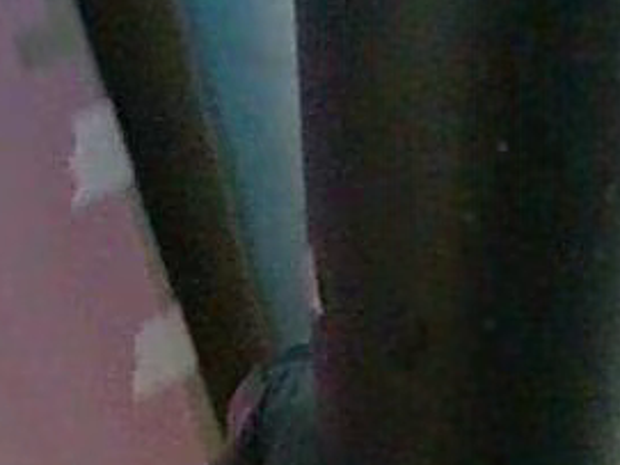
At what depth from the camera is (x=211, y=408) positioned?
1.553 ft

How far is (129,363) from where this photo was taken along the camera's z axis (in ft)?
1.405

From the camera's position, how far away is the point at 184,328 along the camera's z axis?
17.69 inches

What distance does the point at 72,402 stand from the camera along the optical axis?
414 millimetres

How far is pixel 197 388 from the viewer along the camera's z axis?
0.461 metres

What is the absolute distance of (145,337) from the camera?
0.432 metres

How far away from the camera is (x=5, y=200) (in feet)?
1.231

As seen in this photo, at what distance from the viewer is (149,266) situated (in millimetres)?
427

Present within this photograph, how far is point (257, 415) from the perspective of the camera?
73mm
